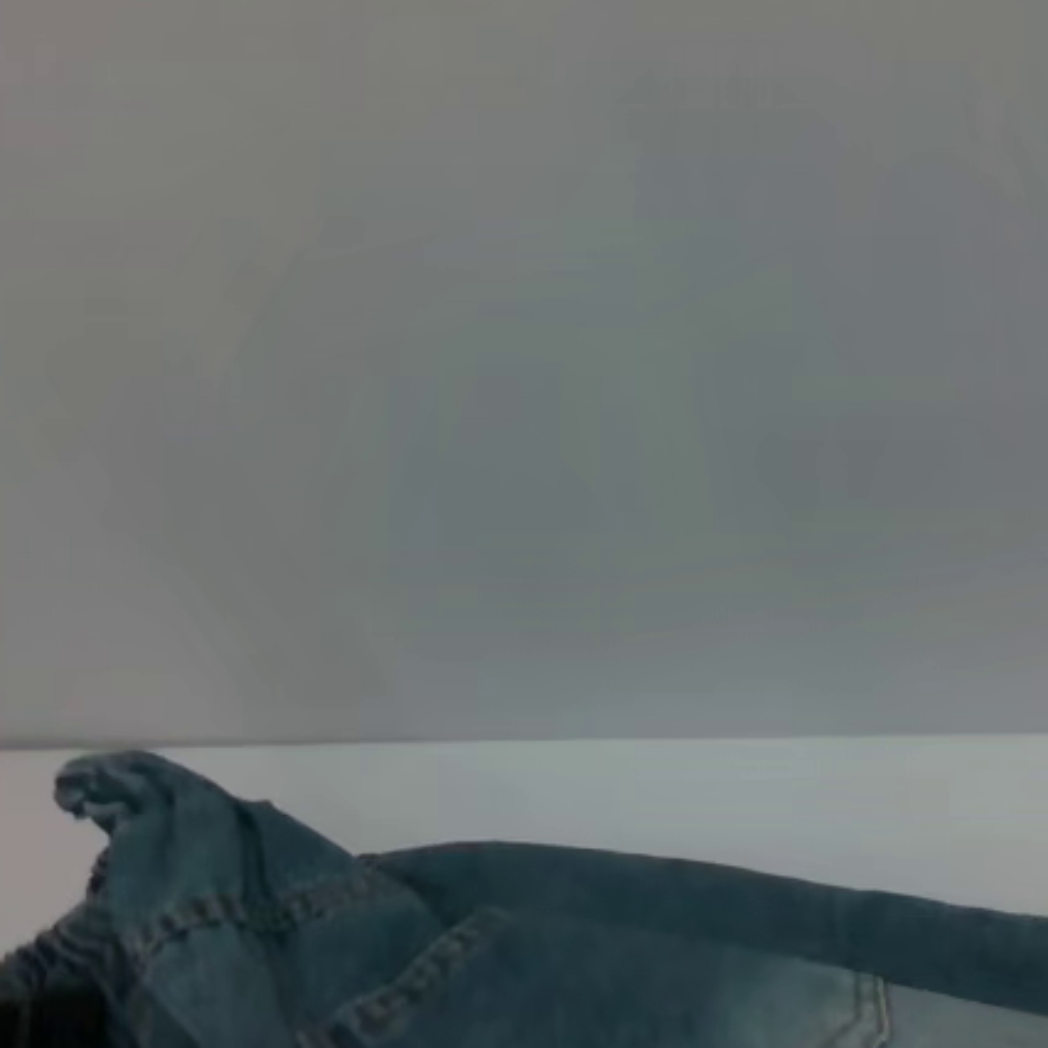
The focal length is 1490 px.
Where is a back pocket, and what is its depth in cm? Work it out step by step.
Location: (517, 997)
Endpoints: (362, 997), (884, 997)
Span in pixels = 884 - 362 = 522 px
Real span ≈ 13.8 cm
Distance = focal length * real span / span in pixels = 1490 * 13.8 / 522 = 39.4 cm
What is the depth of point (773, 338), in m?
0.406
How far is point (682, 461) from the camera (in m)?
0.446
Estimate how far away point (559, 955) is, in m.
0.398
